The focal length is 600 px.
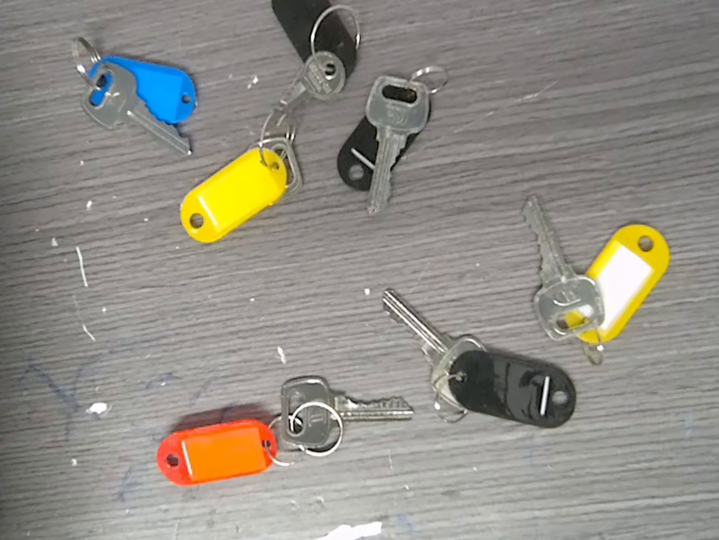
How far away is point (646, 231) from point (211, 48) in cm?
19.4

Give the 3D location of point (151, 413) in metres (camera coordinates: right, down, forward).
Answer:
(-0.089, 0.056, 0.255)

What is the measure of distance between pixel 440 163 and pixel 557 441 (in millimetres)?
113

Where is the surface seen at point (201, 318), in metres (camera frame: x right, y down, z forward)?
(-0.068, 0.019, 0.254)

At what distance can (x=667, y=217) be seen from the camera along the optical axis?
9.67 inches

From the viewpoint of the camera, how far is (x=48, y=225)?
259 mm

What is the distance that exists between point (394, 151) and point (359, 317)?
0.065 metres

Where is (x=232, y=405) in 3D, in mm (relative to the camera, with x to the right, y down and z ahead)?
(-54, 52, 253)

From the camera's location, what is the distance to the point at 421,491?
24.9 centimetres

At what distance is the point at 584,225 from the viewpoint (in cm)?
24.7

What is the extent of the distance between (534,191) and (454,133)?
0.039m

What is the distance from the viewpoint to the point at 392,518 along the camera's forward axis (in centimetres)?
24.9

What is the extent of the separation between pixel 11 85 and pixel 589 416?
28.1 cm

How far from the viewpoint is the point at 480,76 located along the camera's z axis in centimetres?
25.0

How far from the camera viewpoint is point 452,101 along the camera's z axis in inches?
9.87

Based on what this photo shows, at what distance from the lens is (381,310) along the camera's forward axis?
0.822 feet

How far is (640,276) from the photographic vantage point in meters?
0.242

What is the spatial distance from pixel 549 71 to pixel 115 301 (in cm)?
20.4
